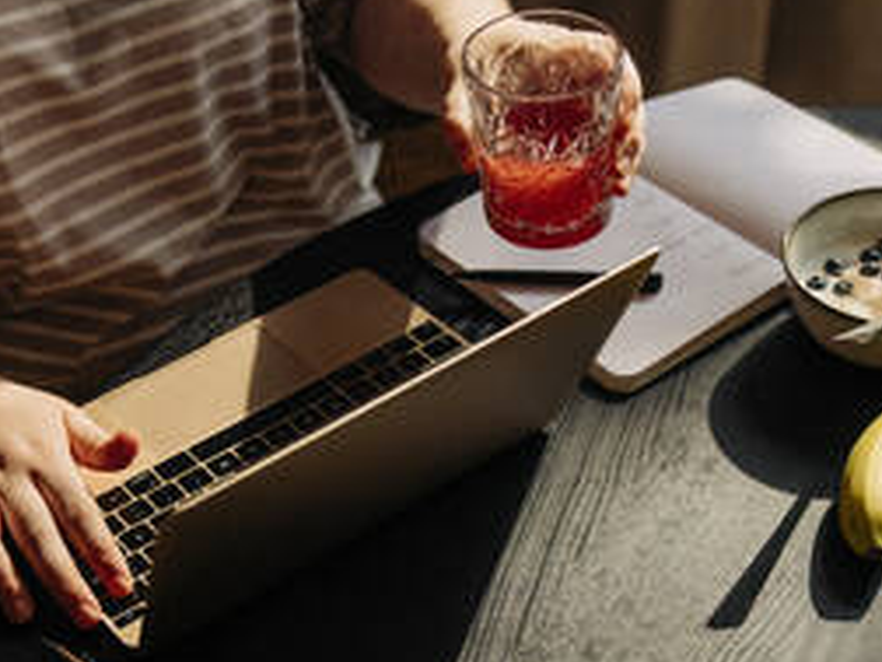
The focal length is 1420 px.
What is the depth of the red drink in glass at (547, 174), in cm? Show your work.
Endpoints: (547, 100), (547, 250)
Physical size ≈ 13.0 cm
Size in the image = 250 − 100 = 150 px
Depth = focal length × physical size / size in the image = 1420 × 13.0 / 150 = 123.1 cm
